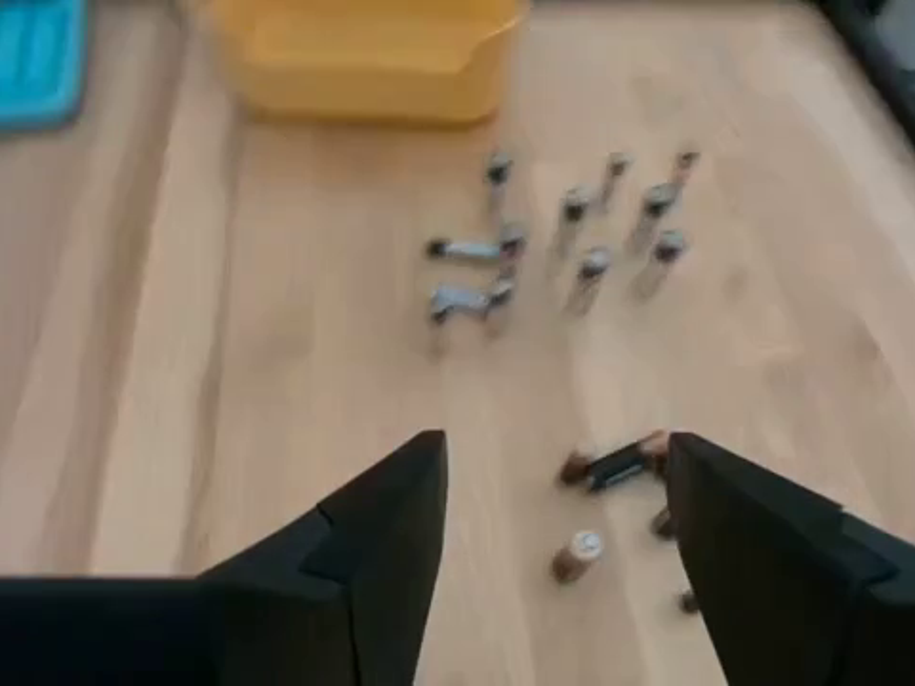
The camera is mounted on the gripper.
Q1. Suppose you drive the end effector forward by 400 millimetres. Would you still come up short of the yellow tray at (328, 58)? Return a boolean.
A1. false

Q2. Before grasping the yellow tray at (328, 58), what lateral and vertical alignment move is needed? Roughly is fine. Tell me briefly.
A2. Move 118 millimetres left and 90 millimetres up to align with the yellow tray at (328, 58).

